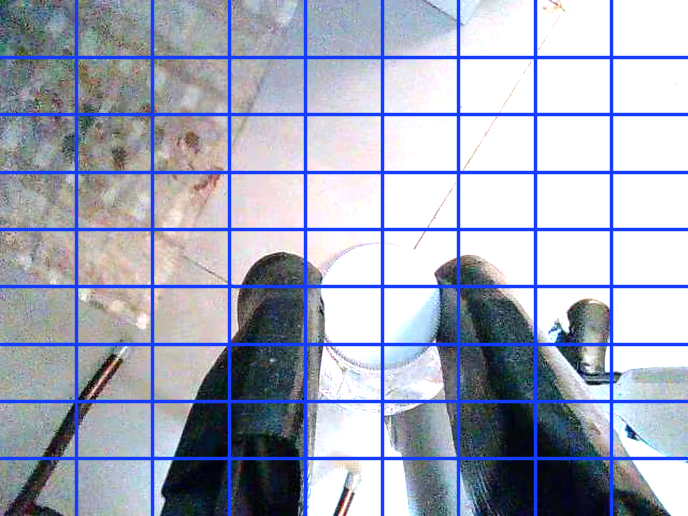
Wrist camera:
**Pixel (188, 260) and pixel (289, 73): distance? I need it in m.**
Roughly 0.316 m

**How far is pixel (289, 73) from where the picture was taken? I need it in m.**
Roughly 0.617 m

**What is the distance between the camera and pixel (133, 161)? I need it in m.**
Roughly 0.643 m

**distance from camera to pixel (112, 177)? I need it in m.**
Roughly 0.648 m

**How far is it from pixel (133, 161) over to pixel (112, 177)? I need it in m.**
Roughly 0.042 m

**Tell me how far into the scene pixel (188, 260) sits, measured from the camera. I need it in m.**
Roughly 0.666 m

